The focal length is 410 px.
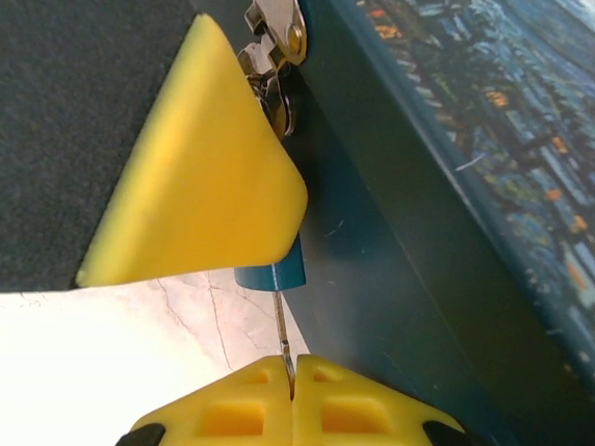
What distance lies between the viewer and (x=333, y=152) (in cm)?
7.7

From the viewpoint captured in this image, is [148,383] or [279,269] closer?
[279,269]

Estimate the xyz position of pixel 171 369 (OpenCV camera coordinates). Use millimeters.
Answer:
(-46, 54, 148)

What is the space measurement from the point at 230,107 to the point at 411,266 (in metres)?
0.036

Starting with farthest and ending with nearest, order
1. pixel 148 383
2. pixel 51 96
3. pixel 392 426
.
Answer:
pixel 148 383 → pixel 392 426 → pixel 51 96

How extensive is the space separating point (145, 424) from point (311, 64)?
66 mm

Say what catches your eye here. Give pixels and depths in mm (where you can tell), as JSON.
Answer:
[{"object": "key", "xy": [282, 333]}, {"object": "padlock", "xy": [270, 276], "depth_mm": 76}]

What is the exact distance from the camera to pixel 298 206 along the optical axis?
0.244 ft

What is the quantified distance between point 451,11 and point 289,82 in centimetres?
3.1

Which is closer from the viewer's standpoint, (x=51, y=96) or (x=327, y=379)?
(x=51, y=96)

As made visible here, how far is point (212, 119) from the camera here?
5.2 centimetres

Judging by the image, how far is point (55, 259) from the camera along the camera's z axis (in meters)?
0.046

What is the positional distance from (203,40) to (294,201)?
0.105 ft

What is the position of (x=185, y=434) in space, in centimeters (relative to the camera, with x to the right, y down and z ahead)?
(-1.7, 3.2, 6.0)

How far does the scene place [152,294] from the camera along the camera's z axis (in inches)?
6.19

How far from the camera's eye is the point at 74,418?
0.143 metres

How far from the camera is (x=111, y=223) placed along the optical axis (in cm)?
4.7

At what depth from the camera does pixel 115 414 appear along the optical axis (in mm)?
143
